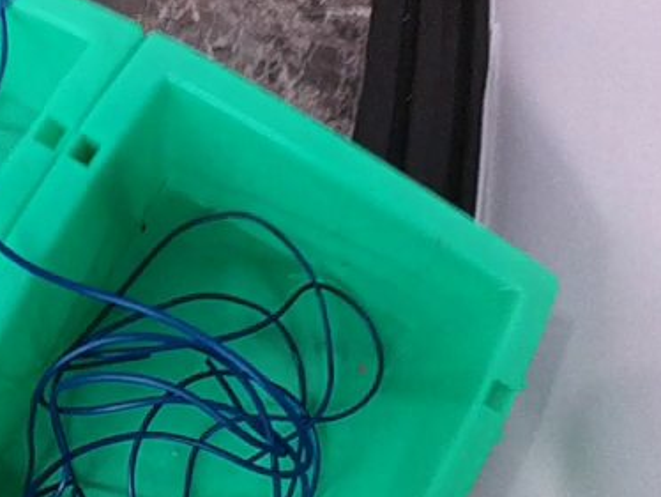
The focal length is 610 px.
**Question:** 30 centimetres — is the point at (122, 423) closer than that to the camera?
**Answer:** yes

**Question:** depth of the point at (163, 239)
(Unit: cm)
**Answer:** 19.9 centimetres

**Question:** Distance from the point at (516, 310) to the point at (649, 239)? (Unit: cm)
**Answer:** 5.8 centimetres

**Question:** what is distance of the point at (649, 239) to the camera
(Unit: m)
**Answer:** 0.167 metres

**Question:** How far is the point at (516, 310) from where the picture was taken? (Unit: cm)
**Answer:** 14.4 centimetres

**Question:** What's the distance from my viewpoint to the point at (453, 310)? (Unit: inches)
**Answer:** 6.7 inches

